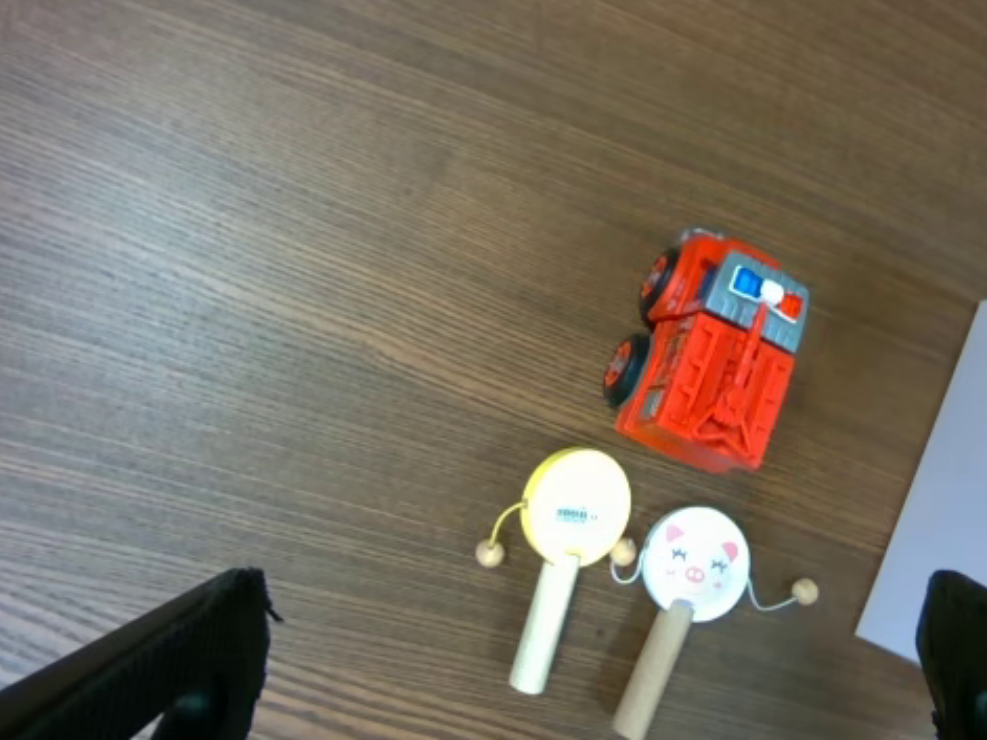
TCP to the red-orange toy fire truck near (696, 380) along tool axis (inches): 5.8
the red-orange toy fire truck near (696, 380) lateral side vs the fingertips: right
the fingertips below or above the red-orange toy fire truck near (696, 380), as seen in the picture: below
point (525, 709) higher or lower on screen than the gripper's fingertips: lower
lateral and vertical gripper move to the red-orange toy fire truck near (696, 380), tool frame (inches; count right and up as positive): [1.4, -1.6]
